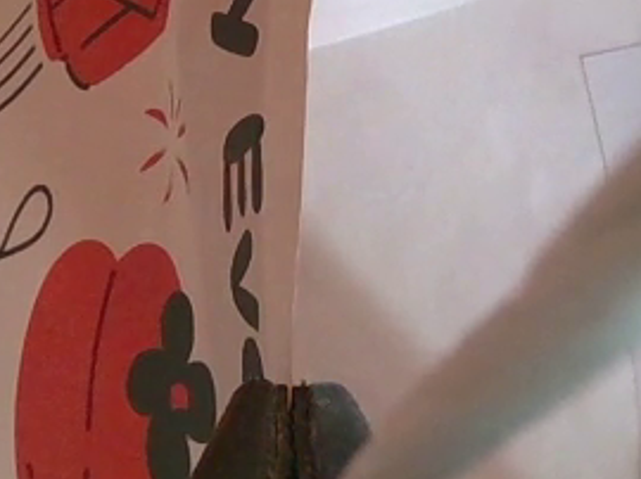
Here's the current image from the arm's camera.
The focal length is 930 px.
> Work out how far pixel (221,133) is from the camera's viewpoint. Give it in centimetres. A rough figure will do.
13cm.
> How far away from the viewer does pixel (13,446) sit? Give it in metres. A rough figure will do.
0.16m.
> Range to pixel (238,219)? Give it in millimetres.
119mm.
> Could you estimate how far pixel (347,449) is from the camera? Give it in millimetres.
78mm.
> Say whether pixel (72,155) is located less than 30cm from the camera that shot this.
Yes.
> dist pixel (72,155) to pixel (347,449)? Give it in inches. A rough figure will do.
4in.
